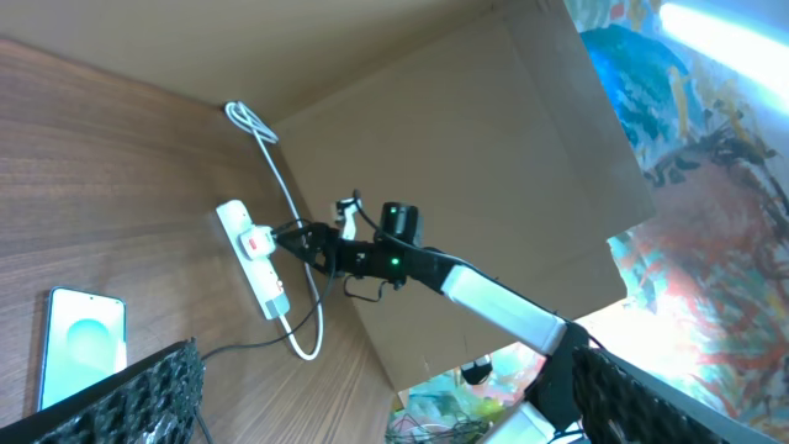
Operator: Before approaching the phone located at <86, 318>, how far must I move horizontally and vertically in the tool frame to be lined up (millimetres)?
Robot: left 278mm, then down 162mm
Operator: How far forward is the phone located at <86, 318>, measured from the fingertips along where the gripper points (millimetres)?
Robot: about 210mm
